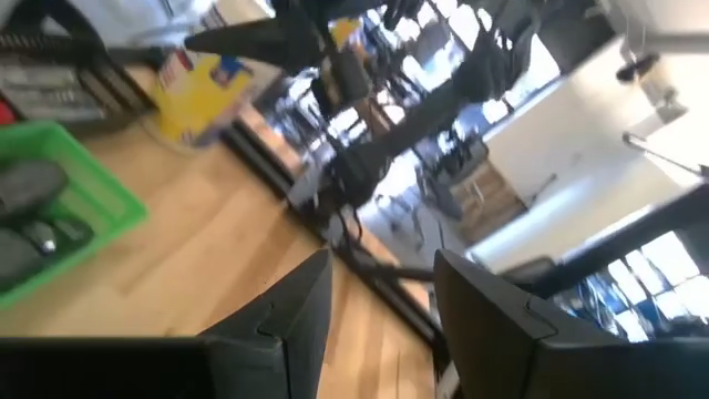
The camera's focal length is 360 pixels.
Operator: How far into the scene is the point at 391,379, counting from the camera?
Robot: 0.549 metres
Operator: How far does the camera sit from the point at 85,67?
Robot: 0.421 metres
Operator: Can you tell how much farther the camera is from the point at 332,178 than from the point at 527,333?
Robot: 0.557 metres
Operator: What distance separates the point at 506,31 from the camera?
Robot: 0.437 metres
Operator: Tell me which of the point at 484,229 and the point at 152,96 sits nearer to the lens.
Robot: the point at 152,96
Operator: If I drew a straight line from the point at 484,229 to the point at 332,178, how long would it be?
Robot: 4.267 metres
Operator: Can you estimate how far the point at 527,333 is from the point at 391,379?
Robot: 0.549 metres
